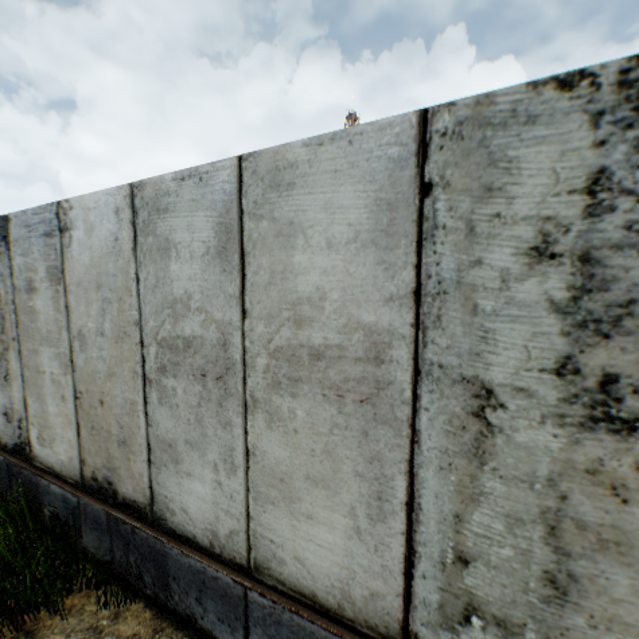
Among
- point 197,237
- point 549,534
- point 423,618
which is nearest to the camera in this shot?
point 549,534

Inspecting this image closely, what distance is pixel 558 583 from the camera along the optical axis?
6.17ft

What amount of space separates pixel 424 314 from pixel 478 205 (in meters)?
0.55

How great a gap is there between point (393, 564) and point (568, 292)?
1.71 meters

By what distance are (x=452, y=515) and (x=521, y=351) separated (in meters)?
0.91

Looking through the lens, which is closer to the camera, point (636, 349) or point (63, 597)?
point (636, 349)

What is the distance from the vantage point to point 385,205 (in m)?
2.29

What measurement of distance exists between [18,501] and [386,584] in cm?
527

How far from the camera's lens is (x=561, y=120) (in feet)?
6.05

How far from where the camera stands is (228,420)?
305cm

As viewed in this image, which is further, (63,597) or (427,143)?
(63,597)

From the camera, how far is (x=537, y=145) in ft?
6.21

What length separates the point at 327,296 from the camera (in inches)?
99.2

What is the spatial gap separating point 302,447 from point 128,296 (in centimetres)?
206

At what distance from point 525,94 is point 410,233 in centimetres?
72

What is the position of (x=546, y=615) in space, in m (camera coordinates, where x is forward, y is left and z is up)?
(1.91, -1.06, -1.38)

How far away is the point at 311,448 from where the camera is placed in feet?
8.66

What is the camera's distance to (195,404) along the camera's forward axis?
3.25 m

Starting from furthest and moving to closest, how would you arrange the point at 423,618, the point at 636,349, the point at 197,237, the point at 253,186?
the point at 197,237 > the point at 253,186 > the point at 423,618 > the point at 636,349

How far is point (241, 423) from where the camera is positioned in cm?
298

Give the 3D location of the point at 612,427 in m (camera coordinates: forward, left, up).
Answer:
(1.76, -1.20, -0.45)

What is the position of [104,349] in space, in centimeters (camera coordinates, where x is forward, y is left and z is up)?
(394, 199, -28)

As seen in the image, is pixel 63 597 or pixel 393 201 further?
pixel 63 597
